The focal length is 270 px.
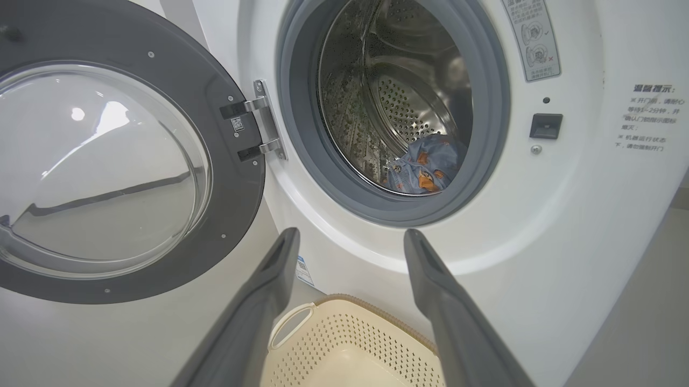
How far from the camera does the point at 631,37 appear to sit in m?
0.153

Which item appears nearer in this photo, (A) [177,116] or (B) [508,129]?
(B) [508,129]

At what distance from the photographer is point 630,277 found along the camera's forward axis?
0.217 metres

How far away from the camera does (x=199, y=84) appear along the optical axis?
368 mm

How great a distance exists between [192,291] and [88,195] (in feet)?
1.677

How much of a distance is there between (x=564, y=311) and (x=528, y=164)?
0.169 m

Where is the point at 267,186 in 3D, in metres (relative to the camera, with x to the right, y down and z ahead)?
(-0.158, -0.015, 0.543)

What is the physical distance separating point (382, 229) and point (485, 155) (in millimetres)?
201

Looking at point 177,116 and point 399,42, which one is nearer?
point 177,116

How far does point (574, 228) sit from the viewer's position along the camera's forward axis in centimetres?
22.8

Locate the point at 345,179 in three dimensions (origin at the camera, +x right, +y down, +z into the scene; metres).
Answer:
(0.004, -0.024, 0.462)

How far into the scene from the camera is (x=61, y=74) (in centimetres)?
28.4

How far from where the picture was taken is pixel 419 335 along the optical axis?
1.301 ft

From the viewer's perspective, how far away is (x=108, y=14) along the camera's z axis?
0.967 ft

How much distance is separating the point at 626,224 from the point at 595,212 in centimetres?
2.3

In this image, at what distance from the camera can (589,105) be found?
7.48 inches

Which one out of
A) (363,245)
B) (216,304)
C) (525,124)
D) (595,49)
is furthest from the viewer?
(216,304)
